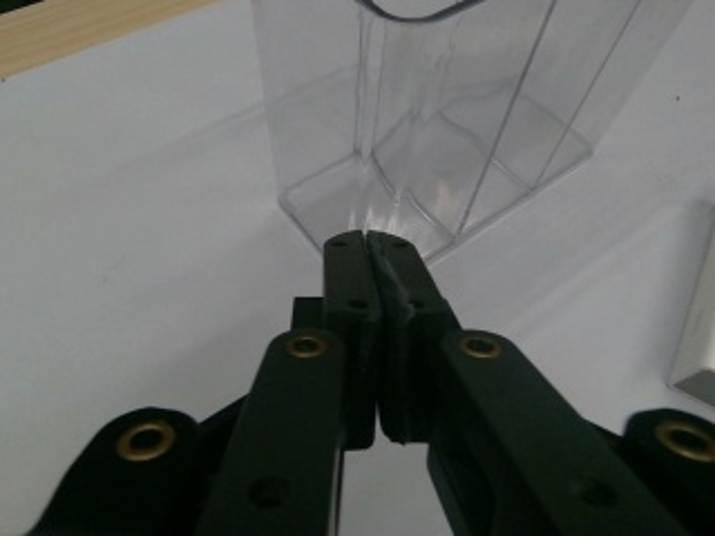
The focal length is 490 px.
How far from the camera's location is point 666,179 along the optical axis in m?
0.205

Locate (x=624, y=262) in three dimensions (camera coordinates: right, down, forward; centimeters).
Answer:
(9.7, -0.2, 18.2)

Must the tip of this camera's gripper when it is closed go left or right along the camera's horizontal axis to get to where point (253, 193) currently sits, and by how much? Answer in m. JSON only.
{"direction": "left", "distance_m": 0.045}

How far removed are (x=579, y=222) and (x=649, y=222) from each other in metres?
0.027

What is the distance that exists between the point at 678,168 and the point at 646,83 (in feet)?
0.176

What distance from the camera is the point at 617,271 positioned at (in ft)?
0.592

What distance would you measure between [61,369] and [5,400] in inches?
0.70

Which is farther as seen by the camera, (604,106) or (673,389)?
(604,106)

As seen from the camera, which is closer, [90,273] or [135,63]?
[90,273]

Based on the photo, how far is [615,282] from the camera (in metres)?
0.178

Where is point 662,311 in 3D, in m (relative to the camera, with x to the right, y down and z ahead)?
(0.105, 0.015, 0.173)

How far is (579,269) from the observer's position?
180 millimetres

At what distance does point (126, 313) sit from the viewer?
162mm

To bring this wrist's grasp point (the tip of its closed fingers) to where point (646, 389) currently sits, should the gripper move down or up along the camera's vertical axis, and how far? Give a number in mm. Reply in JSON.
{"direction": "down", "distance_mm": 36}

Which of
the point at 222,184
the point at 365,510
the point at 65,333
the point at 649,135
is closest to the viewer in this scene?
the point at 365,510

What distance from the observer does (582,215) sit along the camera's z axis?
0.193 m

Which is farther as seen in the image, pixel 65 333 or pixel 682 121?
pixel 682 121

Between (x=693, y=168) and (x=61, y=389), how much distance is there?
0.834 feet

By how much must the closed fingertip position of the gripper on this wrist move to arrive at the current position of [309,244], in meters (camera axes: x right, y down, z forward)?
(-0.022, -0.011, 0.069)

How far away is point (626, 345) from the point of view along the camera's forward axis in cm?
16.5

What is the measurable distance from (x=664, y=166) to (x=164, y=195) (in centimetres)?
20.7

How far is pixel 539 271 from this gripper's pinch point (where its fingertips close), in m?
0.091

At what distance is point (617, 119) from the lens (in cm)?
22.2

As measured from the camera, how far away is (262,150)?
20.5 centimetres

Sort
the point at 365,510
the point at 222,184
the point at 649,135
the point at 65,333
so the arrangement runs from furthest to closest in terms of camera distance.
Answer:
the point at 649,135 → the point at 222,184 → the point at 65,333 → the point at 365,510

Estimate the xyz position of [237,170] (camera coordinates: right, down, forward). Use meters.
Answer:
(-0.050, -0.040, 0.198)

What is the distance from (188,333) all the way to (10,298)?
0.066 metres
